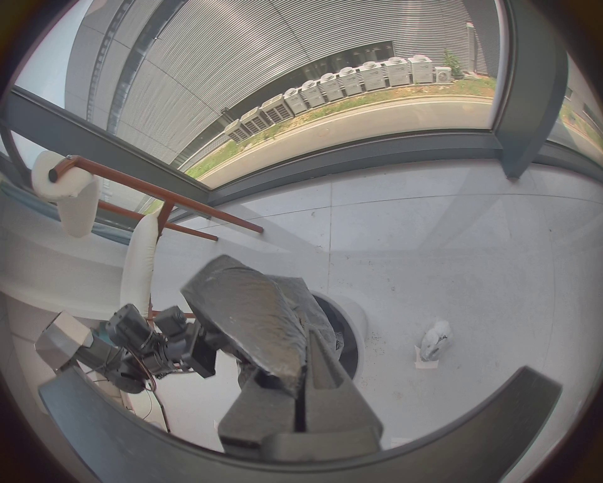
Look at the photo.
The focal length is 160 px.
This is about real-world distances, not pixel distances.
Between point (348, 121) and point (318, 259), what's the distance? Approximately 0.482 meters.
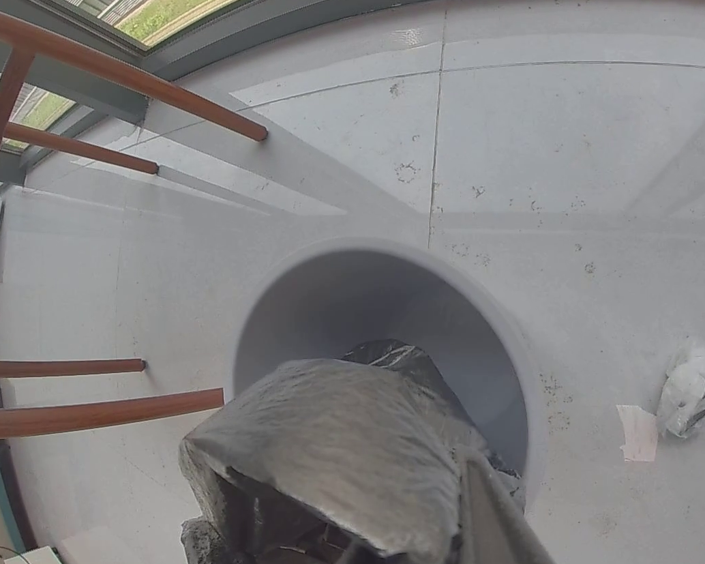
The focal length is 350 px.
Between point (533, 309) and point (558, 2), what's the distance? Approximately 0.434 meters.
